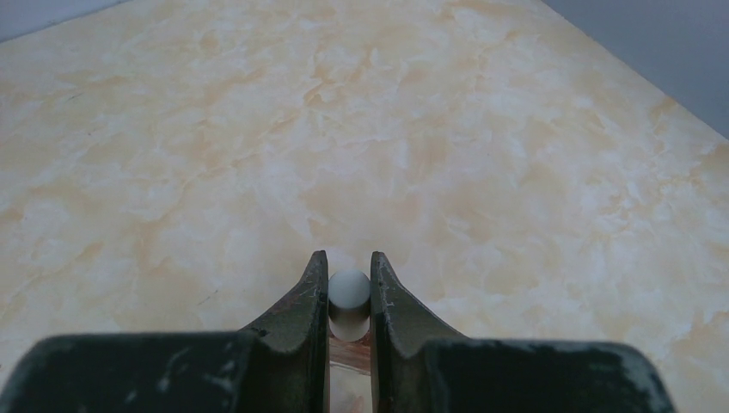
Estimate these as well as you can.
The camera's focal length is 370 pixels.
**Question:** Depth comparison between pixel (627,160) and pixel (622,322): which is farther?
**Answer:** Pixel (627,160).

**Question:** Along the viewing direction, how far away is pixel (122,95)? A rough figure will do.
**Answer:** 27 cm.

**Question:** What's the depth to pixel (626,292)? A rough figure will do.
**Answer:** 22 cm.

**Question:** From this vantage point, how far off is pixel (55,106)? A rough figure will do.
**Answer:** 26 cm.

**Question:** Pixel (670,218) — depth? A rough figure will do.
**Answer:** 24 cm.

